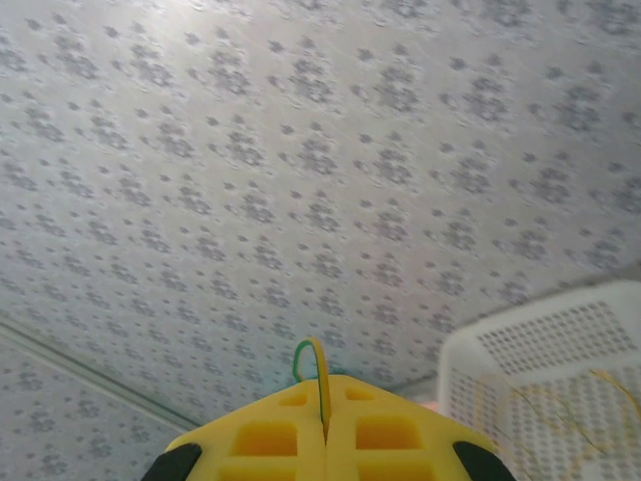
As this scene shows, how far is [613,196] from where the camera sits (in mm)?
437

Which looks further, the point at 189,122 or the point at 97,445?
the point at 97,445

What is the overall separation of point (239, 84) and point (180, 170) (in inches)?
5.82

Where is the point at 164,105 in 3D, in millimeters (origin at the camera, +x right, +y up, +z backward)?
(-176, 152, -457)

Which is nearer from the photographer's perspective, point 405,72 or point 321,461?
point 321,461

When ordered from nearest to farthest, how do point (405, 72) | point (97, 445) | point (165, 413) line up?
point (405, 72) < point (97, 445) < point (165, 413)

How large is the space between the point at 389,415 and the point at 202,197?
19.74 inches

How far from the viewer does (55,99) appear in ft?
1.560

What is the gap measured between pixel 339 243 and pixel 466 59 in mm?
269

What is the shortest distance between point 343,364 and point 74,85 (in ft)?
1.926

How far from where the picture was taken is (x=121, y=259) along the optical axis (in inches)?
25.56

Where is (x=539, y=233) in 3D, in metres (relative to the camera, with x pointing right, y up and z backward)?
(0.263, 0.009, -0.484)

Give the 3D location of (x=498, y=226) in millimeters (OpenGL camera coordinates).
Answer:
(215, 16, -488)

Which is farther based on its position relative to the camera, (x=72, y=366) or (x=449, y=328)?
(x=72, y=366)

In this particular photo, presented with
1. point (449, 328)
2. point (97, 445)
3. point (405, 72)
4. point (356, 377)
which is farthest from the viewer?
point (97, 445)

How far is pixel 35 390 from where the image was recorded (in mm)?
832

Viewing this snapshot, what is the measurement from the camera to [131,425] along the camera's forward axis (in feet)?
3.029

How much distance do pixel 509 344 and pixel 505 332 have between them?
0.021 metres

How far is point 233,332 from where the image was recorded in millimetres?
733

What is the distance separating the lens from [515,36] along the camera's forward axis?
0.354 m

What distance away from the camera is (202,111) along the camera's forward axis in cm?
45.4

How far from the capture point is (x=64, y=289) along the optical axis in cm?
73.2

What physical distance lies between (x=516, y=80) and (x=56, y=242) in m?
0.684
